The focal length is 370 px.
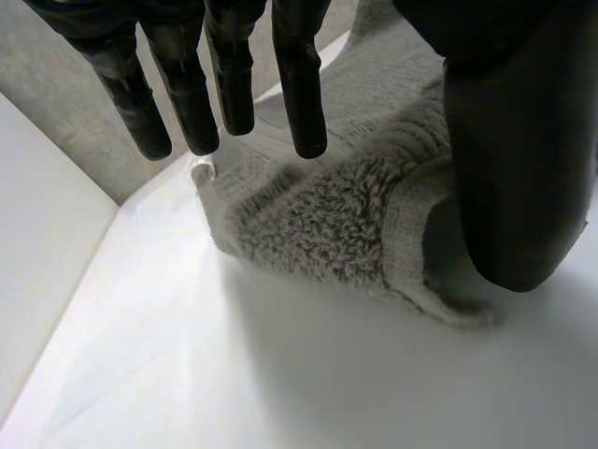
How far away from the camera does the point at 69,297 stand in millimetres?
387

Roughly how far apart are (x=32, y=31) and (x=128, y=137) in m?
0.20

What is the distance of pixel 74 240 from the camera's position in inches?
18.36

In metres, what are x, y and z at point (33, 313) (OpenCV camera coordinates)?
(-0.249, 0.080, 0.339)

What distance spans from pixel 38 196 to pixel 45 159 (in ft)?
0.35

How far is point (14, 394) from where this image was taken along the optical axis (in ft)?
0.91

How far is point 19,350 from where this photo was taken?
0.997ft

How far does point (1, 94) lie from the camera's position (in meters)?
0.56

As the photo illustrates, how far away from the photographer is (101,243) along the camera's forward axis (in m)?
0.51

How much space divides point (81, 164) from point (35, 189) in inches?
6.86

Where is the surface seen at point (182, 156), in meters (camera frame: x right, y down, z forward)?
(-0.210, -0.127, 0.655)

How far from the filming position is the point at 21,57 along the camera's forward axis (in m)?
0.56

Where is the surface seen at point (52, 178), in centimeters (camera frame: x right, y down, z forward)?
(-35.6, -7.1, 52.4)

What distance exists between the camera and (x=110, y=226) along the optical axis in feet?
1.84

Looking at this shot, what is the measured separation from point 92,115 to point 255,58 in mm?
292

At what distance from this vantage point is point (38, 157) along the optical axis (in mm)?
529

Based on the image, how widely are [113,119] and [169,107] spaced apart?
96mm
